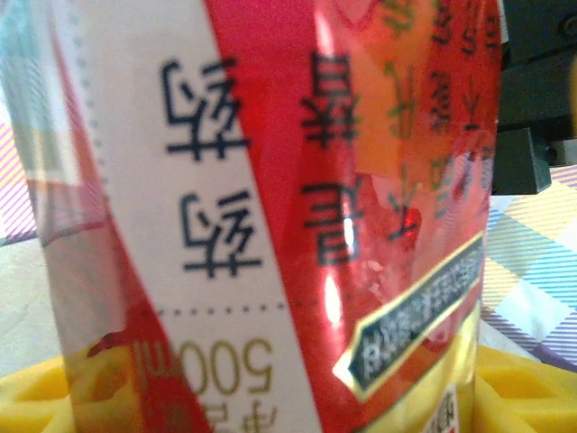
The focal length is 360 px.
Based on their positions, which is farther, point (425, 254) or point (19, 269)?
point (19, 269)

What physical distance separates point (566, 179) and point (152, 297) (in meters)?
0.696

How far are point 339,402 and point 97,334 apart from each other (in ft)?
0.135

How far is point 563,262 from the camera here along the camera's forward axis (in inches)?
23.17

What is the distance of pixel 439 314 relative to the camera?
6.4 cm

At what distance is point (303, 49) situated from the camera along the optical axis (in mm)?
49

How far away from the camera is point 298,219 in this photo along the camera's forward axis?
5.2 centimetres

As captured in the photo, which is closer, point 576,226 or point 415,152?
point 415,152

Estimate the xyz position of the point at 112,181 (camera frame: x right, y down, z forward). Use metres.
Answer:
(-0.025, -0.005, 0.052)

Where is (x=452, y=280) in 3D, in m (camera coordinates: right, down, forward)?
(0.032, 0.012, 0.067)

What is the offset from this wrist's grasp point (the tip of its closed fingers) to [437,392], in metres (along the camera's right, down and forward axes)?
(0.026, -0.005, -0.032)

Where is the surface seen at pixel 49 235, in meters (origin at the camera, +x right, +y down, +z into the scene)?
(-0.041, 0.003, 0.061)

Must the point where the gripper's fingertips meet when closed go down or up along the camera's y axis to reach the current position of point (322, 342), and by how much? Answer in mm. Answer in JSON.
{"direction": "up", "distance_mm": 16}

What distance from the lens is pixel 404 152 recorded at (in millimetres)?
59

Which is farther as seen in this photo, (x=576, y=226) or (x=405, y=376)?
(x=576, y=226)

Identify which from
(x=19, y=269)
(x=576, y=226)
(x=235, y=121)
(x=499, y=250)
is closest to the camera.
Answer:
(x=235, y=121)

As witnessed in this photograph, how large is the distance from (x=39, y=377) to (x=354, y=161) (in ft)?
0.234

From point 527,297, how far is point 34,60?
0.775 metres

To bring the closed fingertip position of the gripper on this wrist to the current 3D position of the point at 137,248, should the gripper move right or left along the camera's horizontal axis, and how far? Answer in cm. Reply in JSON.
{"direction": "left", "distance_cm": 2.3}

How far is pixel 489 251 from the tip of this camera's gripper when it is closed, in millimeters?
689

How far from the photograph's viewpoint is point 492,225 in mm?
647

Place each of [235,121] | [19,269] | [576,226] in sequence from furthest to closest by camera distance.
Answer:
[576,226] → [19,269] → [235,121]

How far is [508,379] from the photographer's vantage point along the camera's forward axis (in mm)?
66

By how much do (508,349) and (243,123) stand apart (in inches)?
27.36

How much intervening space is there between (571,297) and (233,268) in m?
0.744

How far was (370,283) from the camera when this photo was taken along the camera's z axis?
2.22 inches

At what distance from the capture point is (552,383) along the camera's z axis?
63 mm
